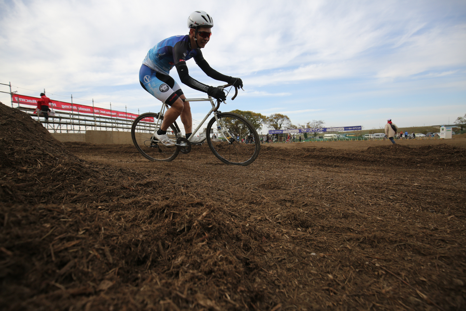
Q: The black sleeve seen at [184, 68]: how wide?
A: 0.14 m
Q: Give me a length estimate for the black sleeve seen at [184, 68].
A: 0.62 m
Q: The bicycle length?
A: 1.83 m
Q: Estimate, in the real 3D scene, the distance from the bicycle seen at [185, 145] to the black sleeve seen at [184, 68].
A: 0.97 m
